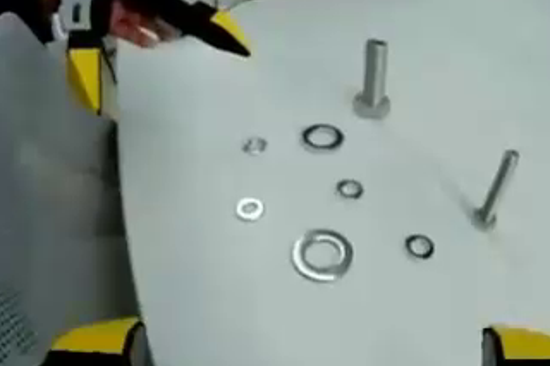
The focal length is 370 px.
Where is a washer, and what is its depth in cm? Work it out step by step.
Location: (310, 270)
Edge pixels: (293, 256), (351, 256)
Apparent size = 351 - 293 = 58 px
Actual size ≈ 3.5 cm
Distance = focal length × actual size / apparent size = 370 × 3.5 / 58 = 22.3 cm
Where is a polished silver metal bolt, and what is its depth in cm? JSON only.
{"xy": [372, 102], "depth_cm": 31.1}
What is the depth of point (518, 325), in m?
0.167
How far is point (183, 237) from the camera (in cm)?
23.0
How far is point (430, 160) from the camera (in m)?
0.274
